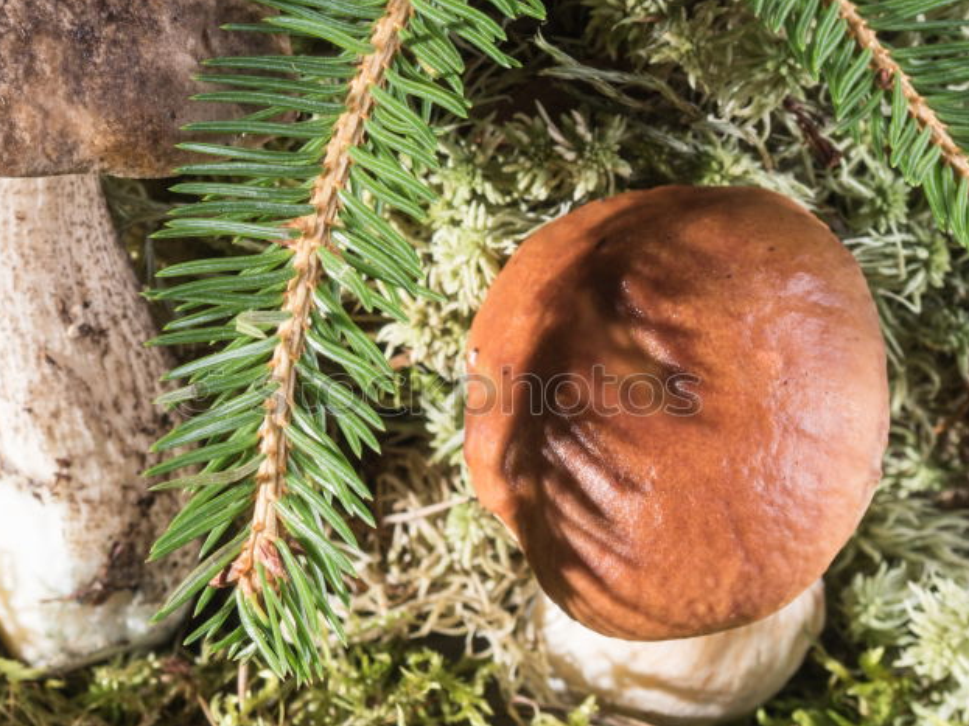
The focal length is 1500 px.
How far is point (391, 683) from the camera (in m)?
0.28
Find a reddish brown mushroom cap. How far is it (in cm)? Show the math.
Location: (678, 406)
Opposite edges: (638, 636), (716, 188)
Span in the image = √((716 - 638)² + (636 - 188)²) = 455 px
Actual span ≈ 6.5 cm
Depth = focal length × actual span / span in the image = 1500 × 6.5 / 455 = 21.4 cm
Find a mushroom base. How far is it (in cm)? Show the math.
Location: (55, 417)
Opposite edges: (22, 179), (83, 659)
Span in the image = √((83 - 22)² + (659 - 179)²) = 484 px
Actual span ≈ 8.3 cm
Depth = focal length × actual span / span in the image = 1500 × 8.3 / 484 = 25.7 cm
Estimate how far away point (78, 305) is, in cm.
24.9
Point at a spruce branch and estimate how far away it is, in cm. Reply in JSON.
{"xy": [319, 230], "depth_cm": 18.9}
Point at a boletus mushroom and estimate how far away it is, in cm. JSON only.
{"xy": [16, 140], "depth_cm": 20.0}
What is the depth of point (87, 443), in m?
0.26
